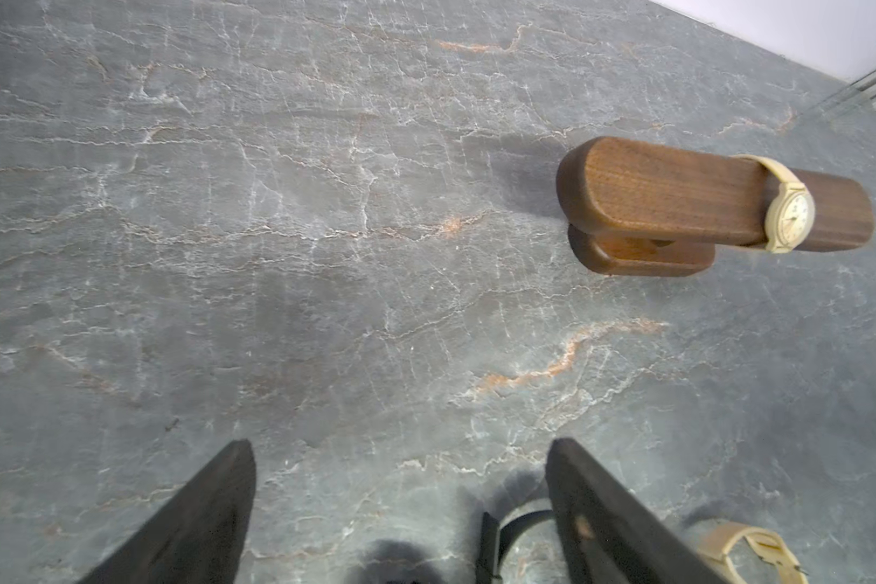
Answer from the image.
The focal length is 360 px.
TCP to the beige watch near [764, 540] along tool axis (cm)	6.3
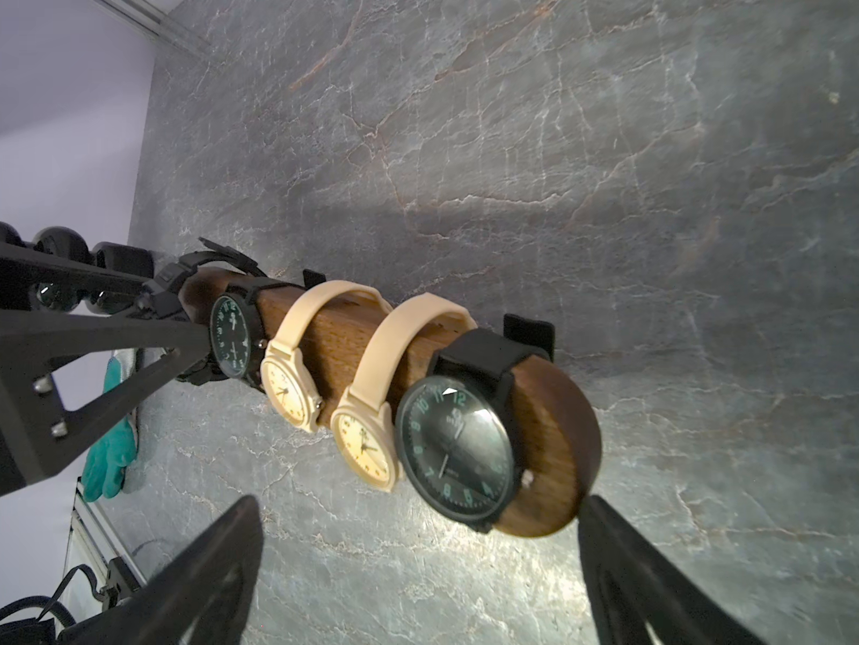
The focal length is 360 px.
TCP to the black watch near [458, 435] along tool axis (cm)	1.2
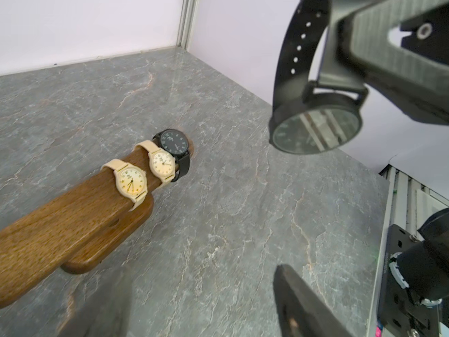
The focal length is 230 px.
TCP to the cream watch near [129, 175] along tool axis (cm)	14.5
